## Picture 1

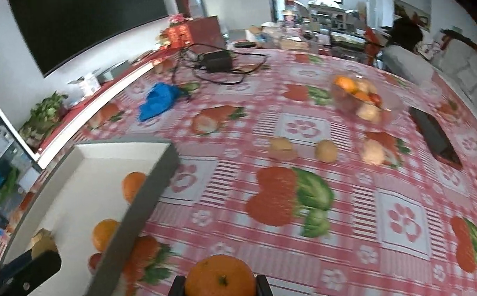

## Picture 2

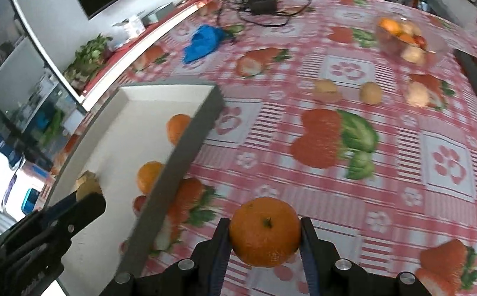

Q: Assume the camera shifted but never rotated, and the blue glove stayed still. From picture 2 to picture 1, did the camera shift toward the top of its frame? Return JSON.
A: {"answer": "yes"}
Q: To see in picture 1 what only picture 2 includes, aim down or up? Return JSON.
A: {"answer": "down"}
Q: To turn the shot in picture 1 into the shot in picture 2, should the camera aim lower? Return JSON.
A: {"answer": "yes"}
